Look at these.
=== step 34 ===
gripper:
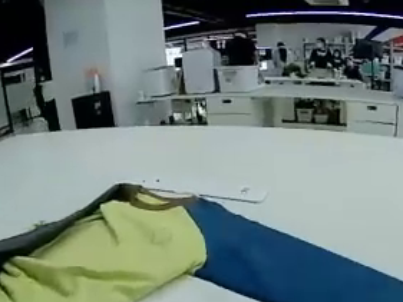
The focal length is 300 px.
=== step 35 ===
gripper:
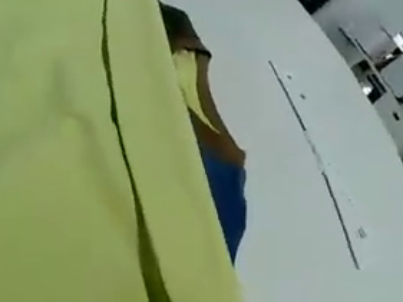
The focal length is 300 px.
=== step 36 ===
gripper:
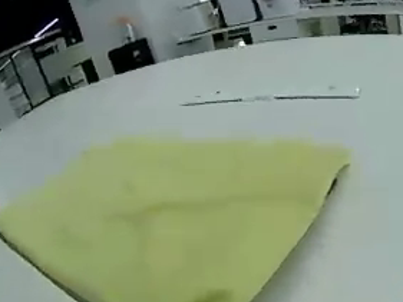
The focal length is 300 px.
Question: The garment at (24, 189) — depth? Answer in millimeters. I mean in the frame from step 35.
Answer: 115

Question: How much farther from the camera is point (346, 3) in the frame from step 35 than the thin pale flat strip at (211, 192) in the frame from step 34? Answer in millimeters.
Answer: 1563

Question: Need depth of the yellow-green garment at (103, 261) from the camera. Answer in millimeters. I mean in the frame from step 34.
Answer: 364

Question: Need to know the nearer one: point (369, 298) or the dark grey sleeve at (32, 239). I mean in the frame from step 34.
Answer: point (369, 298)

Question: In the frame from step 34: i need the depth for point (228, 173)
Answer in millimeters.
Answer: 663

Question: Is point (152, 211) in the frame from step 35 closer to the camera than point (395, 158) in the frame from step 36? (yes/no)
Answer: yes

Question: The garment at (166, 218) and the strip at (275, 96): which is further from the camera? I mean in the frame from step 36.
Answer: strip

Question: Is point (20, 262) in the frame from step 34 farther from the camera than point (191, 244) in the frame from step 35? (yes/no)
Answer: yes

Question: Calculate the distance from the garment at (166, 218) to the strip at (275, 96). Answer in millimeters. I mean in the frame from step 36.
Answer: 278

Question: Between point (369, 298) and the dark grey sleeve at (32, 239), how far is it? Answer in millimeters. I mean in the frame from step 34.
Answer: 452

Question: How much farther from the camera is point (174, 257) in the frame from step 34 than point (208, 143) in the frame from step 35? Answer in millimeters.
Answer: 153

